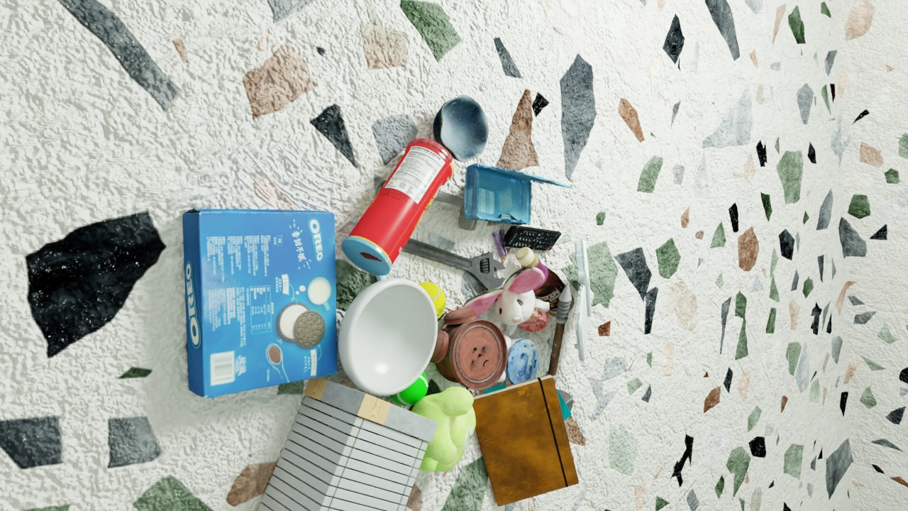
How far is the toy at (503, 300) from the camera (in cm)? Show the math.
Edges: (475, 313), (543, 272)
True span parallel to the image plane ≈ 14.6 cm
Span in pixels = √((543 − 475)² + (313 − 272)²) = 79 px
Focal length ≈ 650 px
Depth = focal length × true span ÷ span in pixels = 650 × 14.6 ÷ 79 = 120.1 cm
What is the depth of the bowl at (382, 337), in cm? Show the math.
Edges: (387, 278), (387, 396)
True span parallel to the image plane ≈ 17.8 cm
Span in pixels = 396 − 278 = 118 px
Depth = focal length × true span ÷ span in pixels = 650 × 17.8 ÷ 118 = 98.1 cm
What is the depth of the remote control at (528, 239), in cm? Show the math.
Edges: (504, 235), (557, 240)
True span parallel to the image plane ≈ 10.1 cm
Span in pixels = √((557 − 504)² + (240 − 235)²) = 53 px
Depth = focal length × true span ÷ span in pixels = 650 × 10.1 ÷ 53 = 123.9 cm
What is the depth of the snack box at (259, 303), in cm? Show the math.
Edges: (259, 210), (259, 388)
True span parallel to the image plane ≈ 24.1 cm
Span in pixels = 388 − 210 = 178 px
Depth = focal length × true span ÷ span in pixels = 650 × 24.1 ÷ 178 = 88.0 cm
